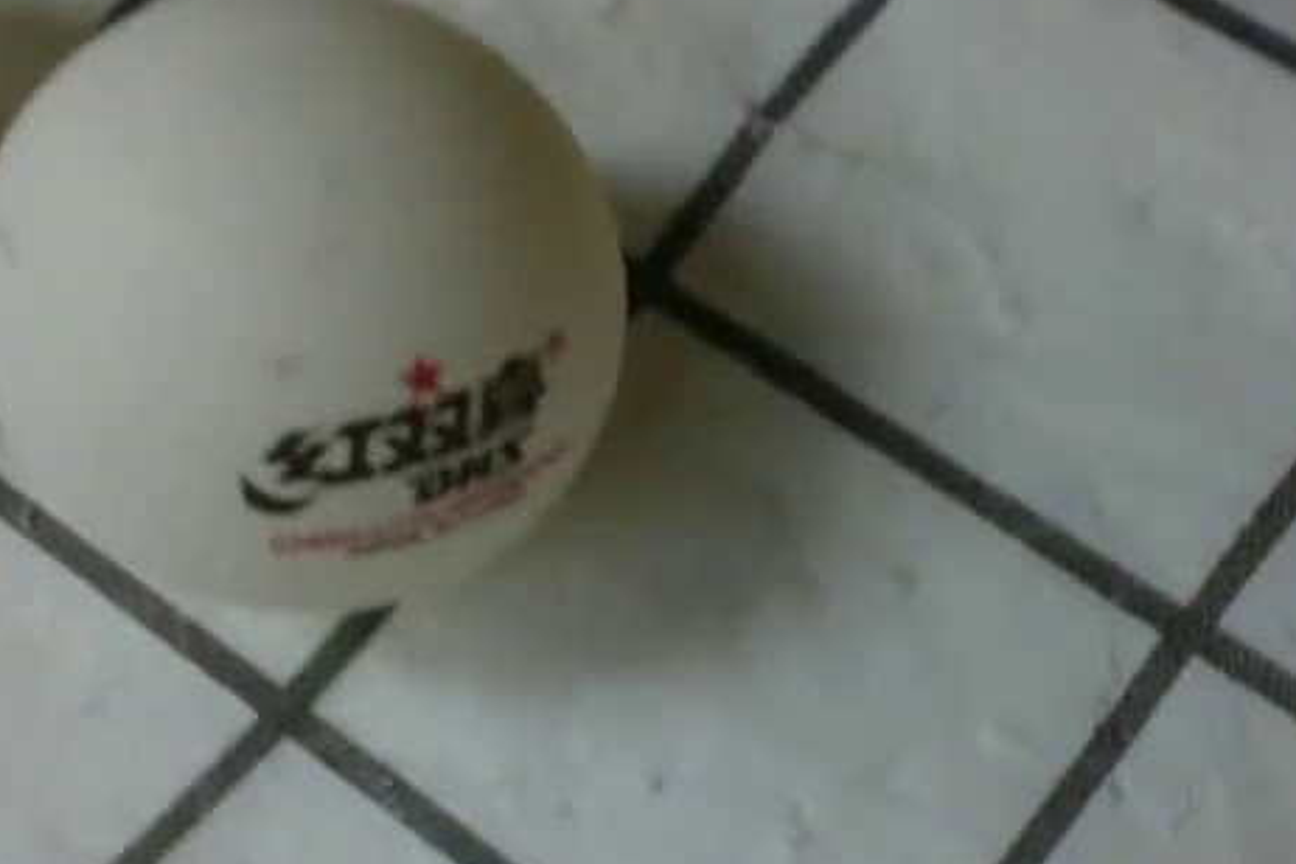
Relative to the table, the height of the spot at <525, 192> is 2.9 cm.
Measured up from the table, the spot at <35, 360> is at 3.4 cm.
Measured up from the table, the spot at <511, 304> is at 2.9 cm.
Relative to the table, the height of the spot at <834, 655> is 0.0 cm.
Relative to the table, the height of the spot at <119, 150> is 3.9 cm.
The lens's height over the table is 16.2 cm.
